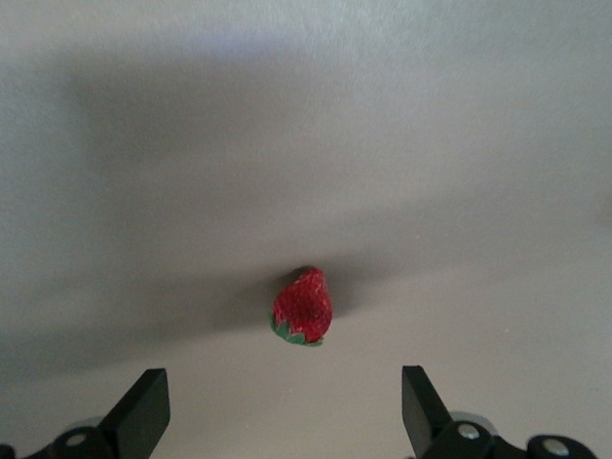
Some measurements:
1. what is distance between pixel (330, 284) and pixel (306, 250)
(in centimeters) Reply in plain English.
As the crow flies, pixel (330, 284) to pixel (306, 250) is 2.5 cm.
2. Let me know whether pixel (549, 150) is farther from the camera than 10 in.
no
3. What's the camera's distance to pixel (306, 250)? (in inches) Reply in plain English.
Pixel (306, 250) has a depth from the camera of 7.9 in.
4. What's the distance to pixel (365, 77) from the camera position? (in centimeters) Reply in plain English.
Along the camera's viewing axis, pixel (365, 77) is 16.9 cm out.
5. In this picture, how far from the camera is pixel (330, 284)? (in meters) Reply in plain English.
The estimated depth of pixel (330, 284) from the camera is 0.211 m.
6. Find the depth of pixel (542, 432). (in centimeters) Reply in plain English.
The estimated depth of pixel (542, 432) from the camera is 28.2 cm.
